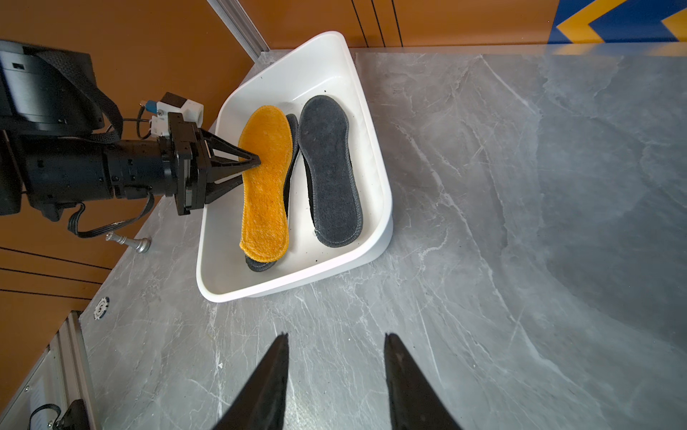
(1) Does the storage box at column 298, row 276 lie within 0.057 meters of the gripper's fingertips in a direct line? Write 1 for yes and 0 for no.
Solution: 0
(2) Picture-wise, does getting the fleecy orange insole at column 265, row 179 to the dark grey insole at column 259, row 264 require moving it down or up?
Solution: down
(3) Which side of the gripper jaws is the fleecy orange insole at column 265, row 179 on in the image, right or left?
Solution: left
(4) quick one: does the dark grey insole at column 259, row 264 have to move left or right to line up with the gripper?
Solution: right
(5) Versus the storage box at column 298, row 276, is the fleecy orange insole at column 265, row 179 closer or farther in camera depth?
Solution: farther
